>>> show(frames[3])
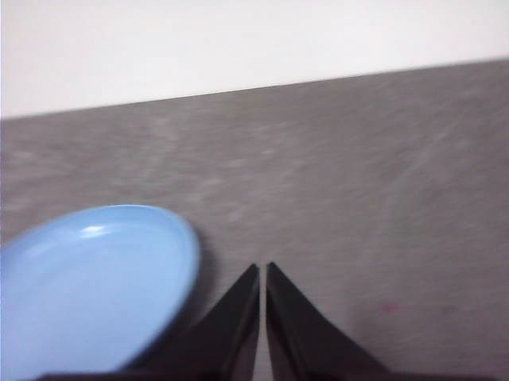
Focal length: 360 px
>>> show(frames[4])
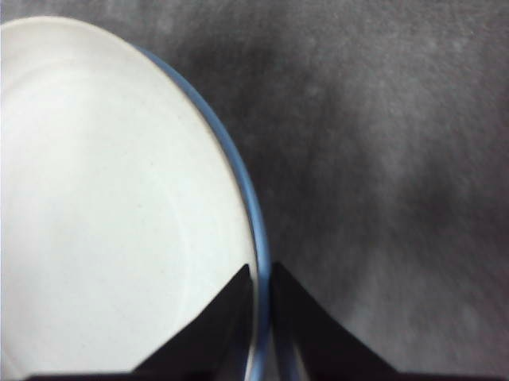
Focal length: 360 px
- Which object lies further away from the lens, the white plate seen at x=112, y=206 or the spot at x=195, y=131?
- The white plate seen at x=112, y=206
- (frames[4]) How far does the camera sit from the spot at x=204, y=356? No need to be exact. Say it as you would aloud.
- Seven centimetres
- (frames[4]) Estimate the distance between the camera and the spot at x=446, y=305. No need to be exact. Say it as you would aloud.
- Fifteen centimetres
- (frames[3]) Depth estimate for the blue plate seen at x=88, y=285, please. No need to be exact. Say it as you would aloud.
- Thirty centimetres
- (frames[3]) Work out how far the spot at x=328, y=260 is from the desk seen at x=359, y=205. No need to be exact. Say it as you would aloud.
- Eight centimetres
